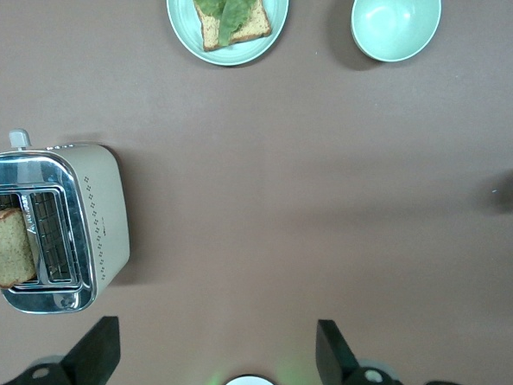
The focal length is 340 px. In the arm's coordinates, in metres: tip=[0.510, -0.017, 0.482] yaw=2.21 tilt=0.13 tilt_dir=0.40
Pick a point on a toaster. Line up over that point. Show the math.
Toaster: pixel (66, 190)
Going straight down, the gripper lands at: (241, 189)
Offset right in the picture ~ -0.240 m
Offset up in the picture ~ 0.030 m
Picture right, in the arm's axes = (cos(yaw), sin(yaw)) = (cos(2.21), sin(2.21)) = (-0.597, 0.803)
Picture up, in the arm's axes = (-sin(yaw), cos(yaw)) = (-0.803, -0.597)
Move = offset right * picture right + offset up * picture up = -0.240 * (-0.597, 0.803) + 0.030 * (-0.803, -0.597) = (0.119, -0.211) m
Target = tip + move = (0.510, -0.017) + (0.119, -0.211) = (0.629, -0.228) m
Distance to move = sqrt(0.119**2 + (-0.211)**2) = 0.242 m
Lined up before moving (within 0.02 m)? 0.242 >= 0.02, so no
